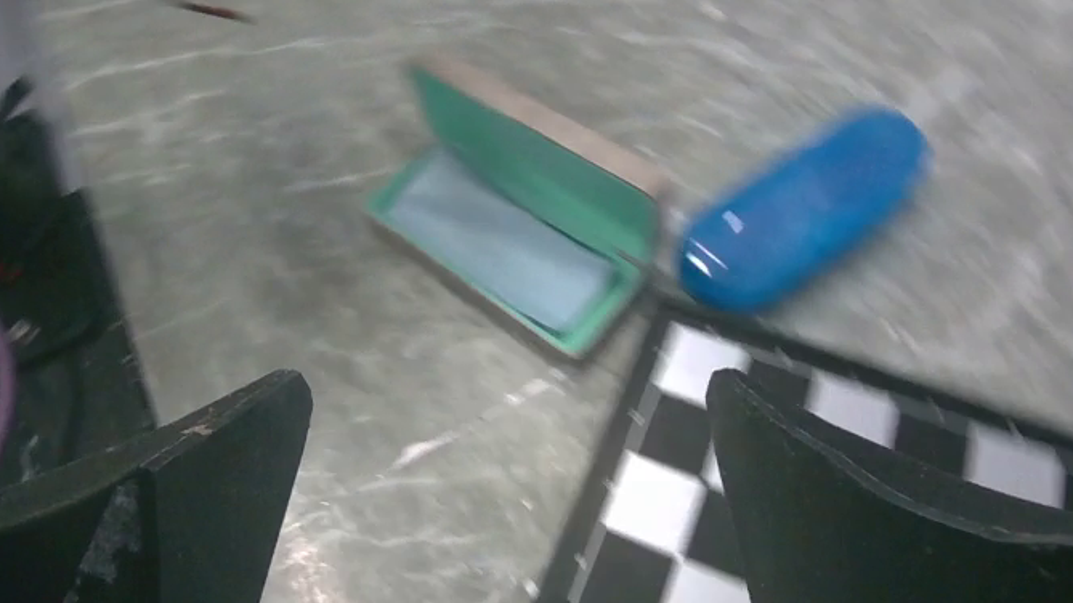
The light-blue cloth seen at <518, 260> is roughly 5 cm across.
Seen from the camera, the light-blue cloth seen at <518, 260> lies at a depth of 40 cm.
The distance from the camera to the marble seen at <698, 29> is 48 cm.
